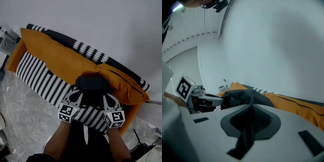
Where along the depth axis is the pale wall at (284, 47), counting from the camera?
6.9 inches
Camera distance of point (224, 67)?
73.5 inches
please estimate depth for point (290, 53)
6.3 inches
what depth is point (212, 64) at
66.2 inches
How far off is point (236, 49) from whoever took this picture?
29.0 inches
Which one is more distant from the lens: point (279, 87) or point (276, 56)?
Point (279, 87)
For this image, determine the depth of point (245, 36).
17.7 inches
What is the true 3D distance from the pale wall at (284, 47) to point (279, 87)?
10.7 inches
